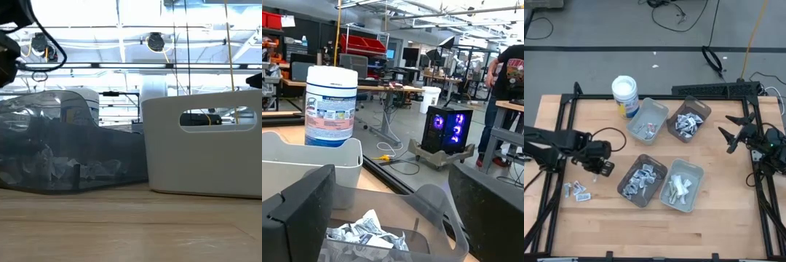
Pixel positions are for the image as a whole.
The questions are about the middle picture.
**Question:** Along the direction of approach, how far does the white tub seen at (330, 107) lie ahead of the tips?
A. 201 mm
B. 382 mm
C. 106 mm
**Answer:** B

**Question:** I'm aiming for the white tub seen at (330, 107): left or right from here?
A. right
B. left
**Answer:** B

